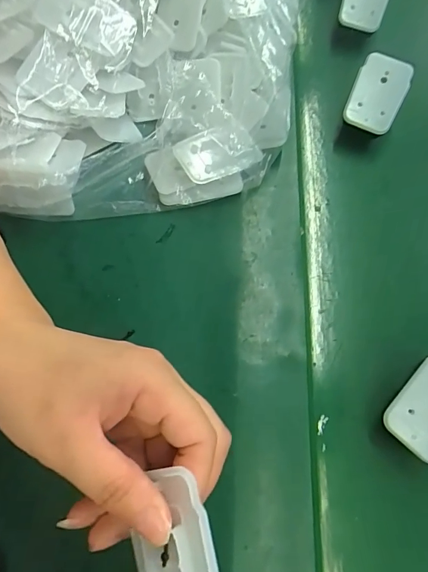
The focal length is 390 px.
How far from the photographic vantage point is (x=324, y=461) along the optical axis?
25.9 cm

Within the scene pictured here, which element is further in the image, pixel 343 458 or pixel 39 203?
pixel 39 203

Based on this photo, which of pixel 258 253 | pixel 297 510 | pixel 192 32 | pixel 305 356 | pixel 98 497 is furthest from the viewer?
pixel 192 32

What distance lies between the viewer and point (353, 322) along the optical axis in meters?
0.299

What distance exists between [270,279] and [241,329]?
45mm

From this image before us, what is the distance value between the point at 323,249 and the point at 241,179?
0.087 metres

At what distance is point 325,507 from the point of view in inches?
9.78

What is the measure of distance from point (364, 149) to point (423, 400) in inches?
8.72

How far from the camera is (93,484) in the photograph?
0.506 ft

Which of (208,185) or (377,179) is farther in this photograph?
(377,179)

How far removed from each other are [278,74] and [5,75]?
216 millimetres

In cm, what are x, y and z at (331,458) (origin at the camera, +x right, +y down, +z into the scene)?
(7.7, 11.4, 26.0)

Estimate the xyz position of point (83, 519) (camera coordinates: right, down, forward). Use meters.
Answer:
(-0.058, 0.103, 0.174)

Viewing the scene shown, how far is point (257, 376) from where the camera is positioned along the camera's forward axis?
0.883 feet

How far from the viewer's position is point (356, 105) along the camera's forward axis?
328mm

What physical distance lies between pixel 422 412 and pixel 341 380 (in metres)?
0.053

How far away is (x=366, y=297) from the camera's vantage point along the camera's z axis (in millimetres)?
312

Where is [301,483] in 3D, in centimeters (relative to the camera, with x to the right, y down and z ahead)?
(5.5, 12.5, 25.0)

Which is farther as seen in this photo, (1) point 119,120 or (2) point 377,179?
(2) point 377,179

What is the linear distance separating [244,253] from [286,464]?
0.495 feet

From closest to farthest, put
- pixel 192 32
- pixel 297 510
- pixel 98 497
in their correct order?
pixel 98 497 < pixel 297 510 < pixel 192 32

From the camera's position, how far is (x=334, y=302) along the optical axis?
30.2 cm

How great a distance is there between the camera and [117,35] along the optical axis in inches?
12.04
